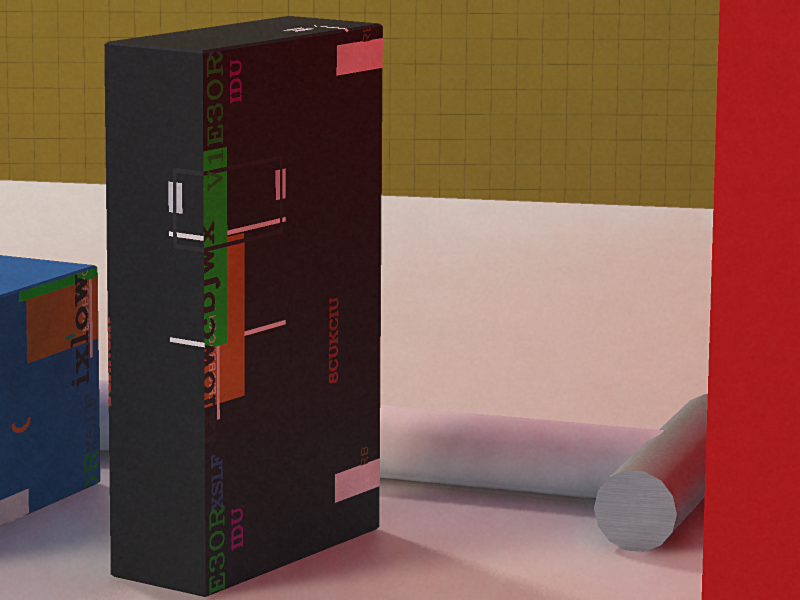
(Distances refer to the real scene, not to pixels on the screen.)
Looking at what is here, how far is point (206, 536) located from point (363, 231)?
0.375 feet

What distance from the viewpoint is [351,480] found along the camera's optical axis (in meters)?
0.939

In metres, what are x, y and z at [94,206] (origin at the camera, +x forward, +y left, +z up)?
(1.548, 0.161, 0.049)

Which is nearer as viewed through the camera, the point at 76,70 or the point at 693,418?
the point at 693,418

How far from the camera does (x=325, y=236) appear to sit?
91.1 centimetres

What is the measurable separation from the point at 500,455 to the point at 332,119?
146mm

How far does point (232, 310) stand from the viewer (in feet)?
2.873

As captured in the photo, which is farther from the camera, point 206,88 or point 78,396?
point 78,396

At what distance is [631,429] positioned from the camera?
3.231 feet

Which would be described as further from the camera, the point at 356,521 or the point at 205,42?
the point at 356,521

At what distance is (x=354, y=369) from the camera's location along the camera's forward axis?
3.061 ft

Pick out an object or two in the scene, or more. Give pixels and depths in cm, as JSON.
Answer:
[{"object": "box", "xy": [242, 297], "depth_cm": 87.9}]

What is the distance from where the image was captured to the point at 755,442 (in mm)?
536

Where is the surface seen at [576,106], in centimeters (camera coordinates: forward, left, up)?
(376.4, -22.6, 24.7)

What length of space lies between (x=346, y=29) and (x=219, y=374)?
0.383ft

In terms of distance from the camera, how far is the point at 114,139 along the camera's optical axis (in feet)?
2.864

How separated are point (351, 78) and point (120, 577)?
169mm

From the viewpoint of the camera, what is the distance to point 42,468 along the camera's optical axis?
38.34 inches
